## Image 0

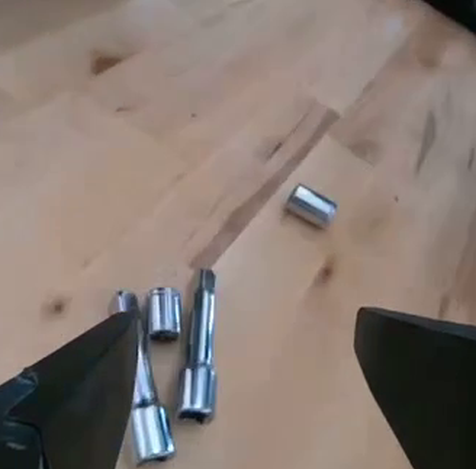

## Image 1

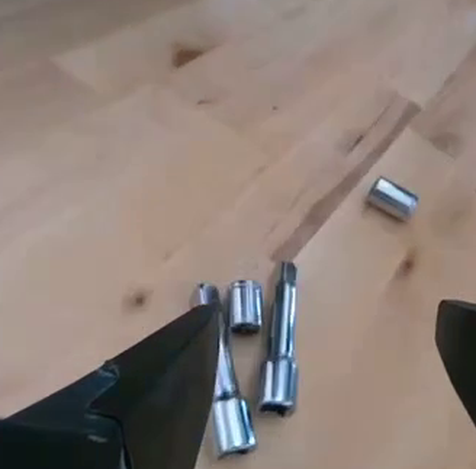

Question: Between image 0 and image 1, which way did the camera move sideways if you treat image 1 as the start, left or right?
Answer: right

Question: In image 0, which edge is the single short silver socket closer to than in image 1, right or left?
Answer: left

